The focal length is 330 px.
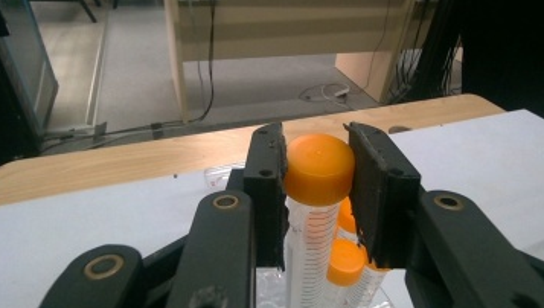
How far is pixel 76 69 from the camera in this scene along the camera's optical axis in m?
2.092

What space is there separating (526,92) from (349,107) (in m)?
0.913

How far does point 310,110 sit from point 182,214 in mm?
1590

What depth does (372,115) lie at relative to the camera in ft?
1.816

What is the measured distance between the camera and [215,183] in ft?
0.896

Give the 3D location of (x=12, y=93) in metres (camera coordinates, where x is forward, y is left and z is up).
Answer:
(1.126, 0.871, 0.203)

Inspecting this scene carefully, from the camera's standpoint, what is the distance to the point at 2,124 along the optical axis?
1.143 m

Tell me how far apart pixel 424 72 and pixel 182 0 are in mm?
1082

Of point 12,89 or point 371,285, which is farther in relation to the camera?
point 12,89

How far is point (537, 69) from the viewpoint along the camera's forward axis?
3.523 feet

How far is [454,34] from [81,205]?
1.516 m

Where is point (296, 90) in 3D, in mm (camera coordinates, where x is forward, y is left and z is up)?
(2049, -153, 394)

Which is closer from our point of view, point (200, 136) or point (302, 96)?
point (200, 136)

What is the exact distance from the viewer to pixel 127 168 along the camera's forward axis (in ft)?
1.352

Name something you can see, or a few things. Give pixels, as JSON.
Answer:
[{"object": "orange-capped clear tube", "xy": [319, 171]}]

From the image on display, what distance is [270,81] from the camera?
2.133 m

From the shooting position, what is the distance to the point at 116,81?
6.586ft

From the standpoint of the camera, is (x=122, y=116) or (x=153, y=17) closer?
(x=122, y=116)
